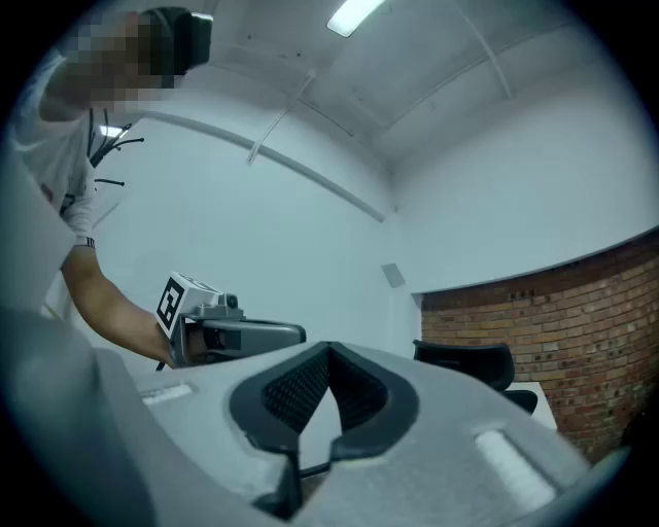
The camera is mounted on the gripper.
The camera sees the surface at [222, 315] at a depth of 16.9 cm.
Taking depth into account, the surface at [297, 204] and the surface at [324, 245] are 35.8 cm apart.
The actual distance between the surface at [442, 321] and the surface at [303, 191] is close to 154.0 cm.
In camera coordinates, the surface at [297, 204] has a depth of 106.0 cm.
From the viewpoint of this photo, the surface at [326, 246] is 111.1 cm away.
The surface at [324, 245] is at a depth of 110.3 cm.
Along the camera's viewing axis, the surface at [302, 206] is 107.8 cm out.
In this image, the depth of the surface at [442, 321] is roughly 109.2 cm.
